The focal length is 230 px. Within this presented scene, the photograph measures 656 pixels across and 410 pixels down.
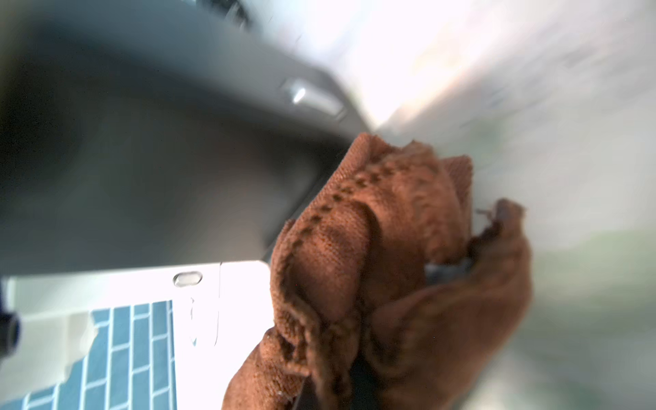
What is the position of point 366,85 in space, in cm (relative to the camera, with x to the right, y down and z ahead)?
(2.2, -7.5, 14.5)

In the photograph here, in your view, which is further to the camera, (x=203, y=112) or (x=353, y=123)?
(x=353, y=123)

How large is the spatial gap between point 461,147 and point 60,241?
179mm

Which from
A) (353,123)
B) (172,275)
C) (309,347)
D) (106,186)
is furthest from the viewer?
(172,275)

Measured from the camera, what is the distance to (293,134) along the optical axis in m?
0.104

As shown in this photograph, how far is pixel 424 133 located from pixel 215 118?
0.095 m

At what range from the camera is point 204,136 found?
0.290 ft

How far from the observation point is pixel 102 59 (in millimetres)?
63

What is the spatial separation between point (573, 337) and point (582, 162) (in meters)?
0.054

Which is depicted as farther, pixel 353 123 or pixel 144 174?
pixel 353 123

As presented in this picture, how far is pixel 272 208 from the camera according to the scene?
0.141 metres

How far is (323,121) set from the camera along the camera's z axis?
0.371 feet

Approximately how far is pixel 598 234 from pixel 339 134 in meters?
0.101

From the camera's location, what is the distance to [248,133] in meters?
0.095

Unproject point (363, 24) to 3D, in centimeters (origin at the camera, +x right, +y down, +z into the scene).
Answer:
(2.1, -11.3, 14.9)

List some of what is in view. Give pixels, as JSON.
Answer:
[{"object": "bunched brown cloth", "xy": [390, 241]}]

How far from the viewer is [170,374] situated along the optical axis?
621 mm

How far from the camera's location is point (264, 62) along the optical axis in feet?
0.383
